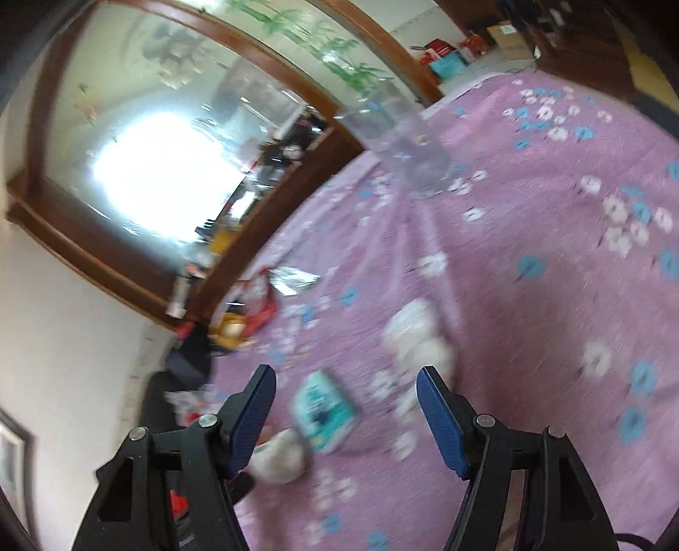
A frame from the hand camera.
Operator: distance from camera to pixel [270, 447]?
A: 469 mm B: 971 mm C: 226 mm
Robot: C
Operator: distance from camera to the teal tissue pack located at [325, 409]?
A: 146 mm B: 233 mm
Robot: B
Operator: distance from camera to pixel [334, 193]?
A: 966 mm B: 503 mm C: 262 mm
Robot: B
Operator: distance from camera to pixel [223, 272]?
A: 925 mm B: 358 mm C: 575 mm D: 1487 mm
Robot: A
